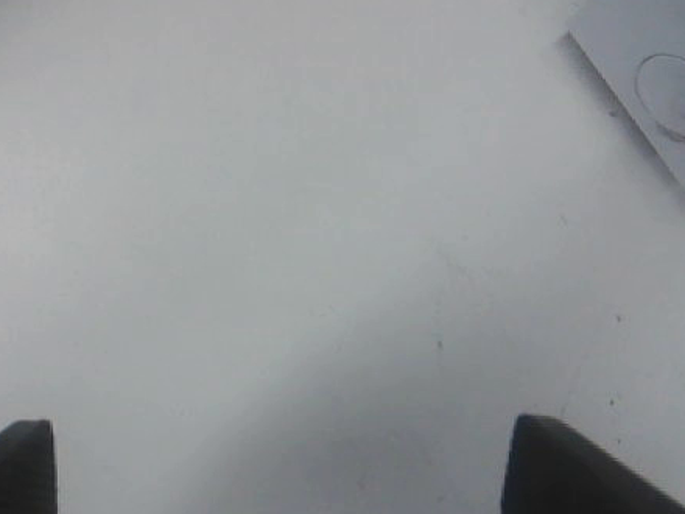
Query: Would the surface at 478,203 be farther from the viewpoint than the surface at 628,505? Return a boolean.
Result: True
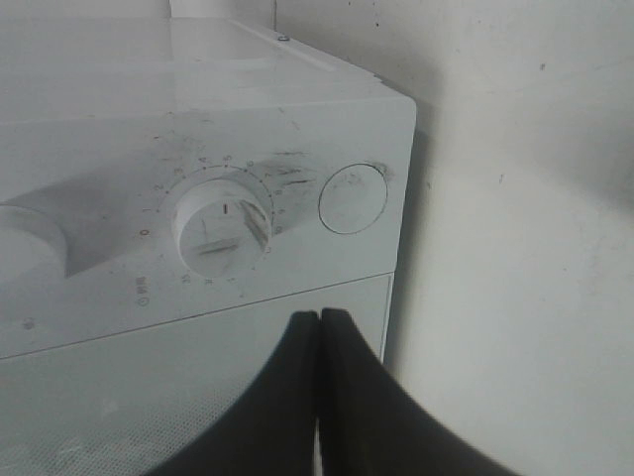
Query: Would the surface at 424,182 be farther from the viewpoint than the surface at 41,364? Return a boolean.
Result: True
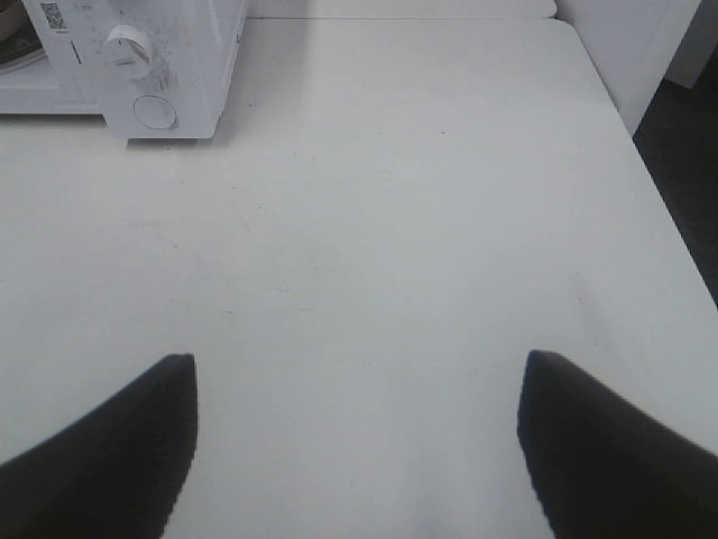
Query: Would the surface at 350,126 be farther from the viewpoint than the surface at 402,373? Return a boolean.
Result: True
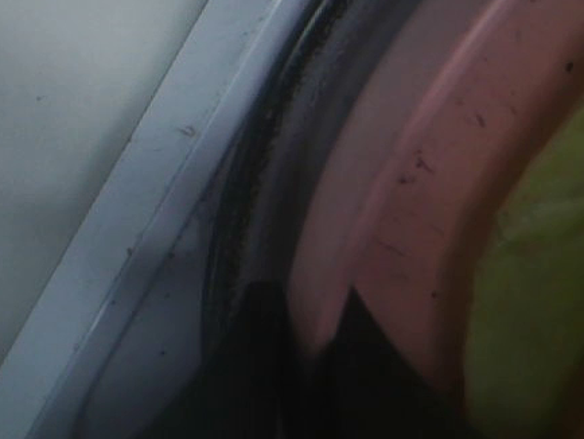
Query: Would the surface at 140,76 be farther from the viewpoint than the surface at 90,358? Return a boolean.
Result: True
